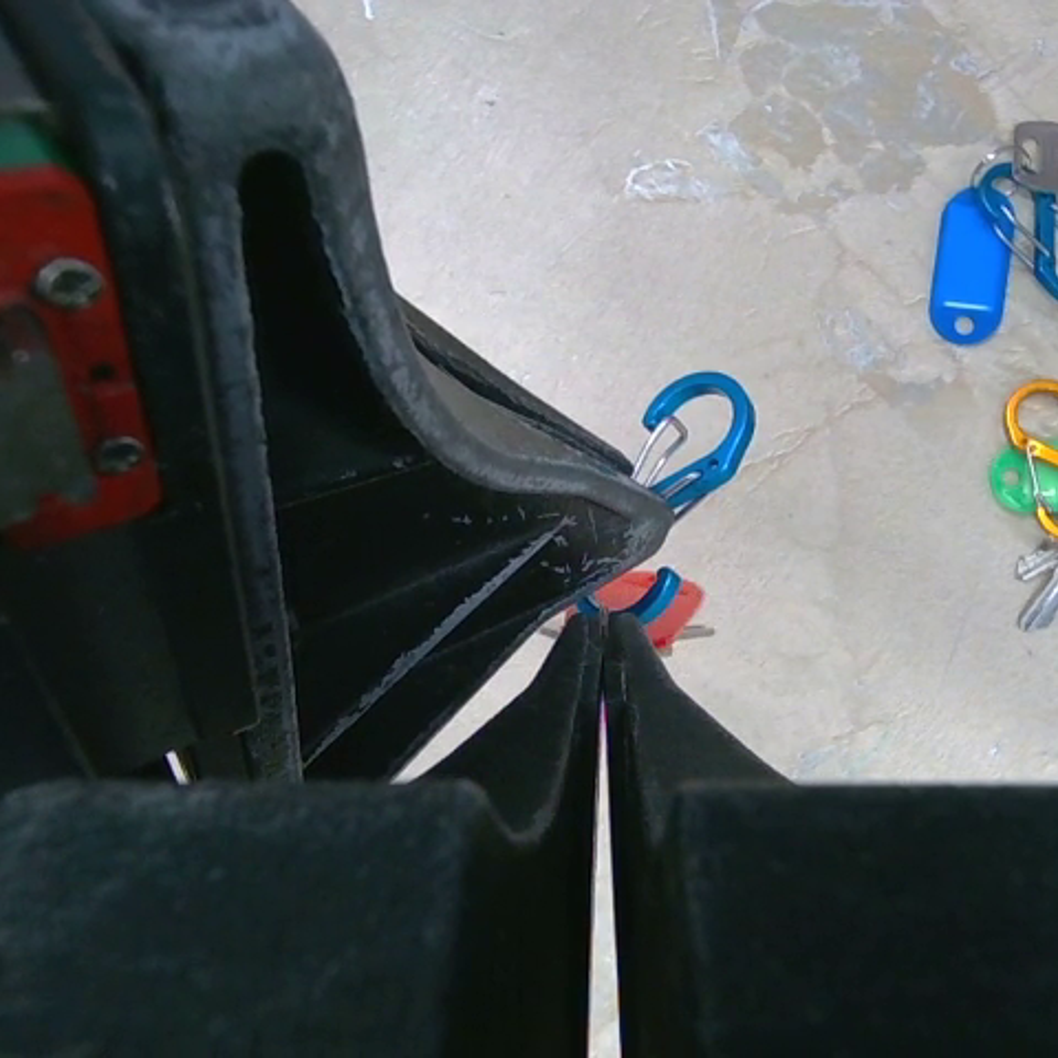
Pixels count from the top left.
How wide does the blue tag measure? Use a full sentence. The physical width of the blue tag comes out to 2.3 cm.
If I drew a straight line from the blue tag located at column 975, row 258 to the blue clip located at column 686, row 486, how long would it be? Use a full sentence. The vector from the blue tag located at column 975, row 258 to the blue clip located at column 686, row 486 has a length of 15.6 cm.
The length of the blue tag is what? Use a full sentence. The longest measurement of the blue tag is around 4.1 cm.
